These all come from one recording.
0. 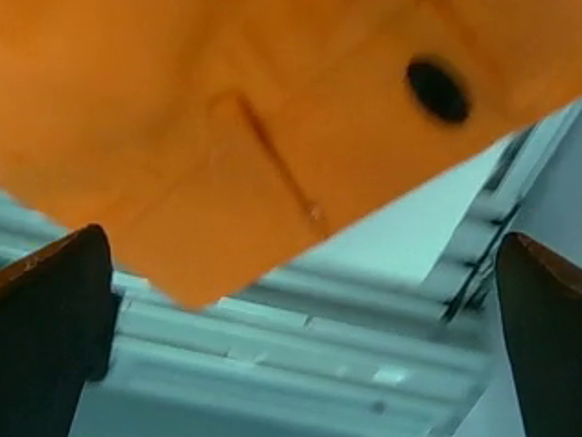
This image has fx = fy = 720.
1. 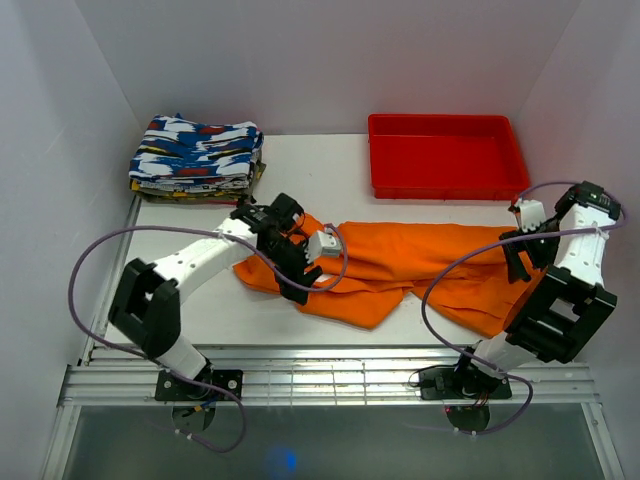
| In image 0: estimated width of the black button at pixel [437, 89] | 1.3 cm |
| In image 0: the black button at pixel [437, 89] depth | 20.3 cm |
